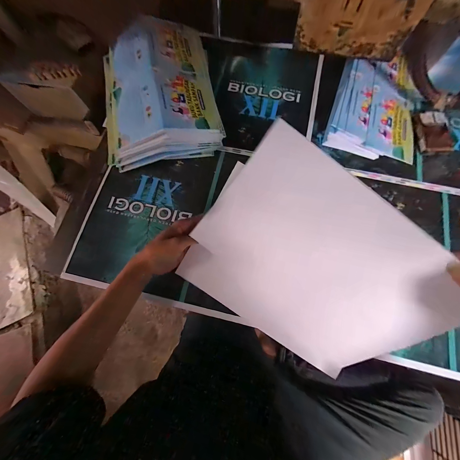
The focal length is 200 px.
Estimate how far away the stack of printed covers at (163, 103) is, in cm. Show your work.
Edge pixels: (145, 15), (145, 165)
True span ≈ 31.6 cm
Apparent span = 165 - 15 = 150 px
Depth = focal length · true span / apparent span = 200 · 31.6 / 150 = 42.1 cm
